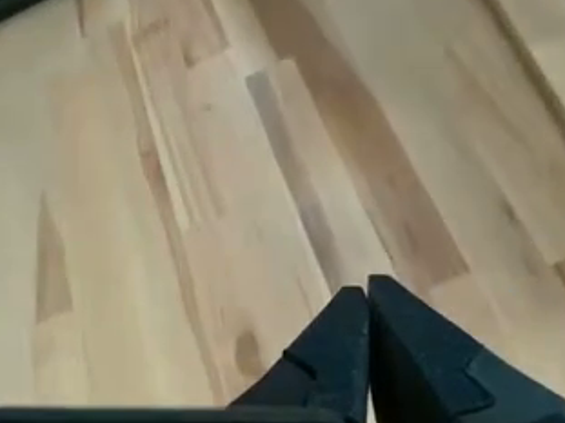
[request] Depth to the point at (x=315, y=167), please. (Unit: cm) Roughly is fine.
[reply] Depth: 44 cm.
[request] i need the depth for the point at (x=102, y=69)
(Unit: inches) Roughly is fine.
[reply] Roughly 22 in from the viewpoint.
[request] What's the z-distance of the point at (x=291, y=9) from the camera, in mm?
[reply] Depth: 520 mm.
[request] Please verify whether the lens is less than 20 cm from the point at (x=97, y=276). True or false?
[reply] false
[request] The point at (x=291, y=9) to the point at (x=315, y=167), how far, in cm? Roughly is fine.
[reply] It's about 17 cm.
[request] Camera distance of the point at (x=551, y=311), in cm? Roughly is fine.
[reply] 35 cm from the camera.
